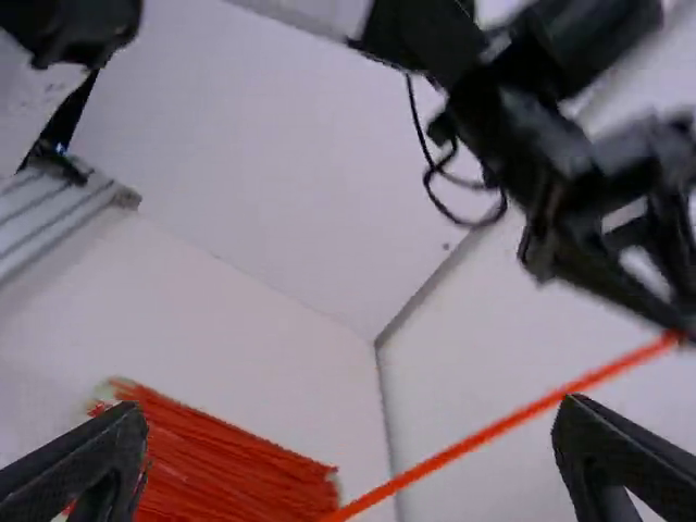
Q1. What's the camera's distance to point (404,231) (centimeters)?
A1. 91.8 centimeters.

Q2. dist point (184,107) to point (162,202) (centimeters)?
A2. 19.8 centimeters.

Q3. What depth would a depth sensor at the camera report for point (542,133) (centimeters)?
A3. 24.0 centimeters.

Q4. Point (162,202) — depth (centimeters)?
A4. 86.4 centimeters.

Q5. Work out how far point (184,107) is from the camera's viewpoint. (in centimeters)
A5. 78.3 centimeters.

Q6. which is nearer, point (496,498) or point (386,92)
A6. Point (496,498).

